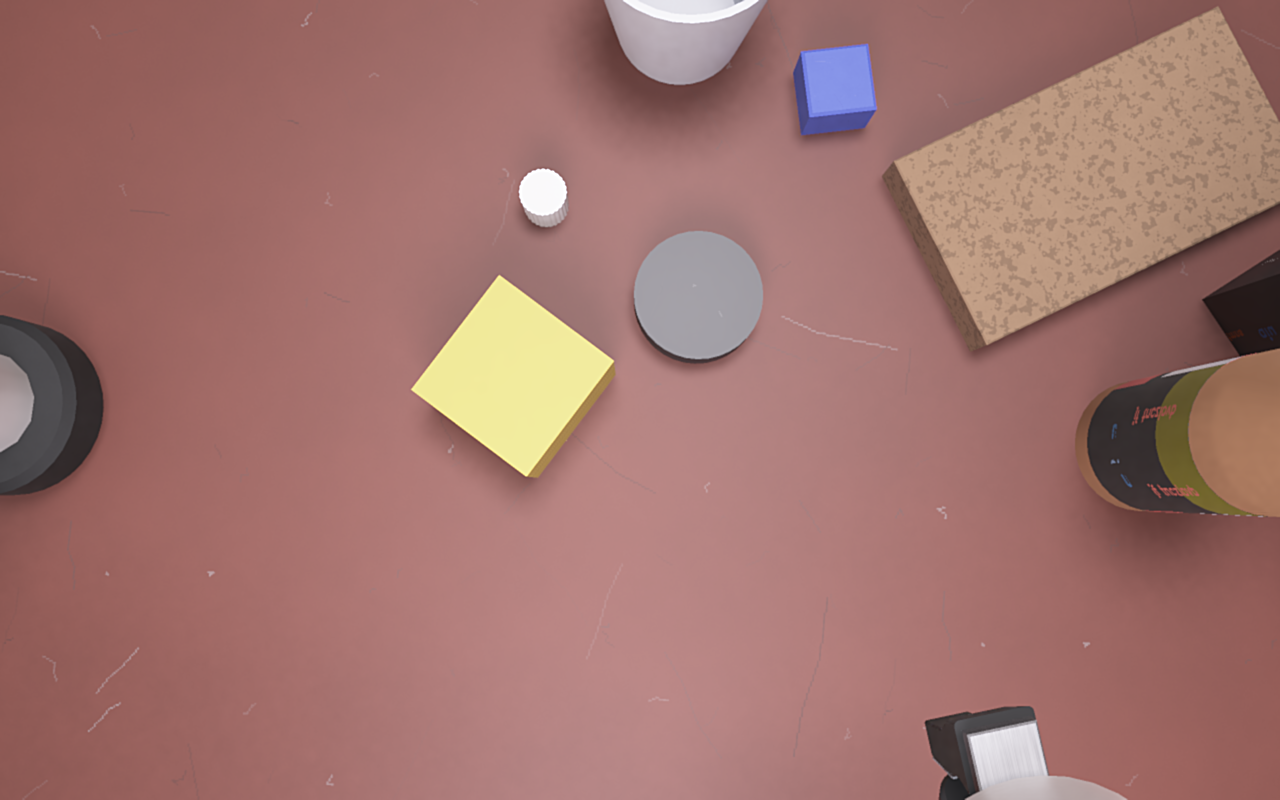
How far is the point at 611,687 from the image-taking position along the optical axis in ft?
1.79

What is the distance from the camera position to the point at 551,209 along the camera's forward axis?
536 millimetres

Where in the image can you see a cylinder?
(697, 297)

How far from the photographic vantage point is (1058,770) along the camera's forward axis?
1.782 feet

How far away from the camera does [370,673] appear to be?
54.5cm

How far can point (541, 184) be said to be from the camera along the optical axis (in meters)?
0.54

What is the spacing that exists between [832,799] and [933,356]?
20.5 cm

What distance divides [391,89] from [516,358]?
159 mm

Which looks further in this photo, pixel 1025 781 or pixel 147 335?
pixel 147 335

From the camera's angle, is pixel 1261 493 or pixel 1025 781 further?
pixel 1261 493

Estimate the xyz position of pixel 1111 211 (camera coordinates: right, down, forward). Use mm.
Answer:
(208, -83, 534)

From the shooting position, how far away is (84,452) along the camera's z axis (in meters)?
0.54

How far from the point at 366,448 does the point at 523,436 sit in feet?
0.32

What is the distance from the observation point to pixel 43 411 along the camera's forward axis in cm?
51.7

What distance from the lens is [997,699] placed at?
545 mm

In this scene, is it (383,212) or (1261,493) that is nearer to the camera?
(1261,493)

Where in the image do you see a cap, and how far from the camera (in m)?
[544, 197], 0.536 m

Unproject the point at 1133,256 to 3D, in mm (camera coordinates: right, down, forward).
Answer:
(217, -63, 533)

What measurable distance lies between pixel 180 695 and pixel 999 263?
0.41m
